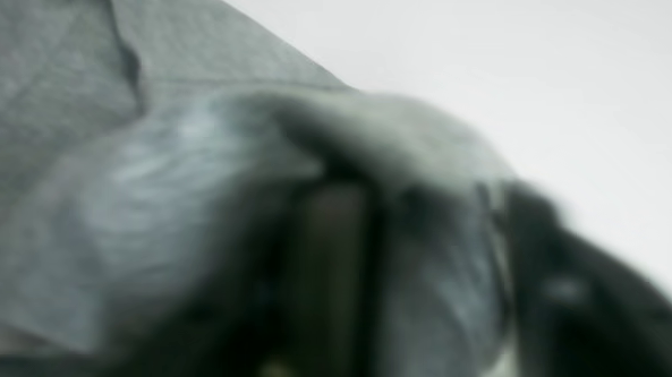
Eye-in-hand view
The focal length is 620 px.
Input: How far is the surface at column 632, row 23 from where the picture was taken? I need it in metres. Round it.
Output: 0.44 metres.
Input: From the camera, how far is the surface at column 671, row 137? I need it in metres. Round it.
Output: 0.39 metres.
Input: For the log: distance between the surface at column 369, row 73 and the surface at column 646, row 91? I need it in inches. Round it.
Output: 8 inches.
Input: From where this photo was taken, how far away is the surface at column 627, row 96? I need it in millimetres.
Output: 400 millimetres.
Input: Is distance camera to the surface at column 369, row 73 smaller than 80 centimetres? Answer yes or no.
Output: Yes.
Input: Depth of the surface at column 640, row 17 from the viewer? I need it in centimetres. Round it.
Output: 45 centimetres.
